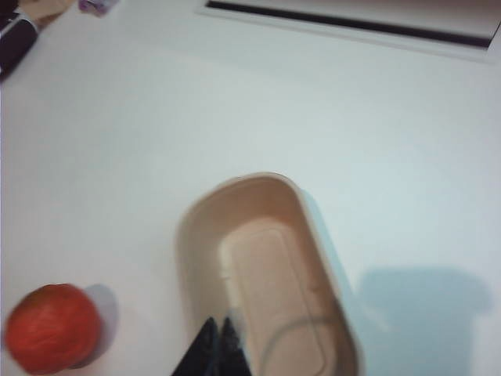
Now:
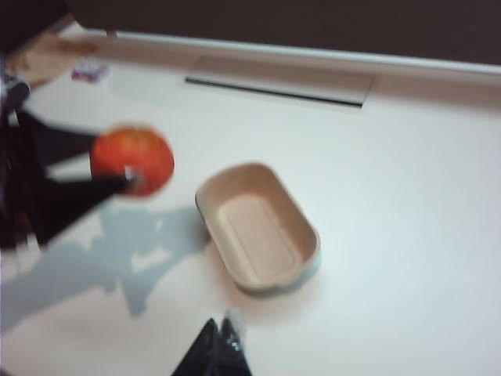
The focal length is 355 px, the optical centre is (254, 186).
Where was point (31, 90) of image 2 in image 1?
[39, 30]
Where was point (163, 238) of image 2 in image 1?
[145, 275]
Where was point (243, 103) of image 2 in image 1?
[283, 43]
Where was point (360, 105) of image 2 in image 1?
[485, 46]
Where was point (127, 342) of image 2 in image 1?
out of view
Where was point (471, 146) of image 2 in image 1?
out of view
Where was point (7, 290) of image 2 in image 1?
out of view
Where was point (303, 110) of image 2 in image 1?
[377, 55]
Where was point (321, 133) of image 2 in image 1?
[403, 104]
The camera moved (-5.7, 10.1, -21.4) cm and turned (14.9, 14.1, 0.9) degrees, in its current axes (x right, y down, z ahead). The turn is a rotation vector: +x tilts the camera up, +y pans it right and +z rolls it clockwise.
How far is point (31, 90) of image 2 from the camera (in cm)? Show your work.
In image 1: (39, 30)
Lens distortion: small
Without the rotation = (39, 30) rotated by (-14.9, -14.1, -0.9) degrees = (-80, 116)
Disparity in x = -80 - 31 = -111 px
Pixels from centre = -80 - 254 = -334 px
Depth = (focal length * move right - pixels from centre * move ahead) / disparity = (355 * (-5.7) - (-334) * (-21.4)) / (-111) = (-2023.5 - 7147.6) / (-111) = -9171.1 / (-111) = 82.6 cm
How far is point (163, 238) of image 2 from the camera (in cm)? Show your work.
In image 1: (145, 275)
Lens distortion: small
Without the rotation = (145, 275) rotated by (-14.9, -14.1, -0.9) degrees = (21, 405)
Disparity in y = 405 - 238 = 167 px
Pixels from centre = 405 - 186 = 219 px
Depth = (focal length * move down - pixels from centre * move ahead) / disparity = (355 * 10.1 - 219 * (-21.4)) / 167 = (3585.5 - (-4686.6)) / 167 = 8272.1 / 167 = 49.5 cm
